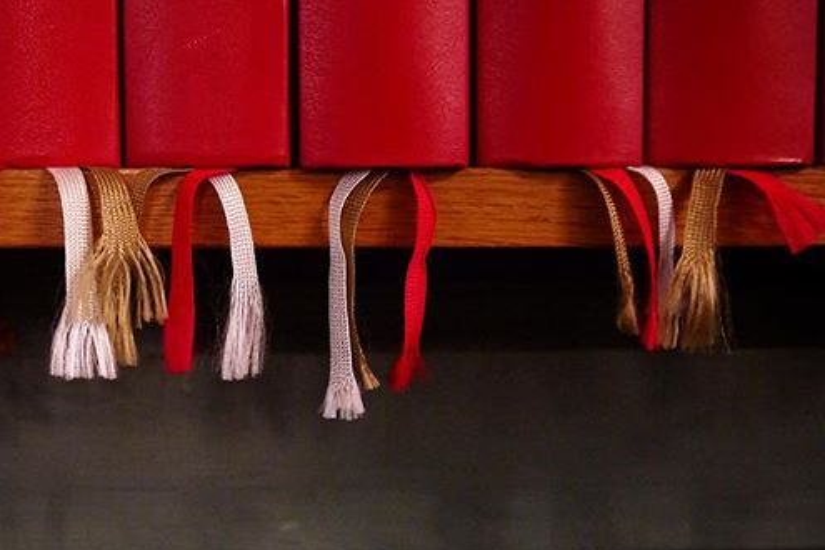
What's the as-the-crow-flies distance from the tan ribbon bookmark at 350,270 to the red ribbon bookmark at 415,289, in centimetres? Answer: around 1.8 cm
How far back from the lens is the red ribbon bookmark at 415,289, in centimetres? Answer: around 38.6 cm
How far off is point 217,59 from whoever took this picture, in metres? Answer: around 0.379 m
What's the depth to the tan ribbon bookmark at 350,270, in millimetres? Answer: around 387 mm
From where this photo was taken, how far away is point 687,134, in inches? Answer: around 15.0 in
